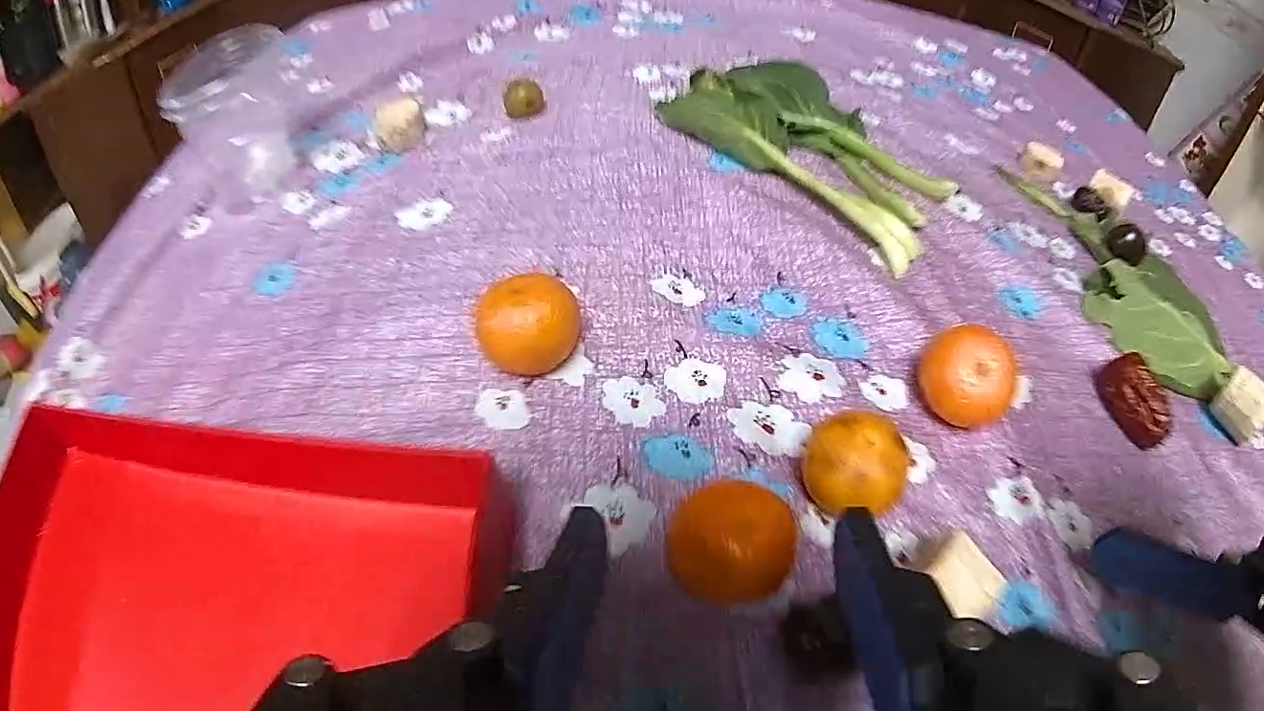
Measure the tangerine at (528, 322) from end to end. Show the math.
Real size ≈ 3.3 cm
Endpoints: (528, 273), (528, 375)
Apparent size = 375 - 273 = 102 px
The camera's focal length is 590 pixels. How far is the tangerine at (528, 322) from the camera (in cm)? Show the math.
Depth = focal length · real size / apparent size = 590 · 3.3 / 102 = 19.1 cm
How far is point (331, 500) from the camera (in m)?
0.153
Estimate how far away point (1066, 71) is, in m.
0.515
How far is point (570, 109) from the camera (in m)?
0.312
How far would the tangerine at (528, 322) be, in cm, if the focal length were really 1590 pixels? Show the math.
Depth = focal length · real size / apparent size = 1590 · 3.3 / 102 = 51.4 cm
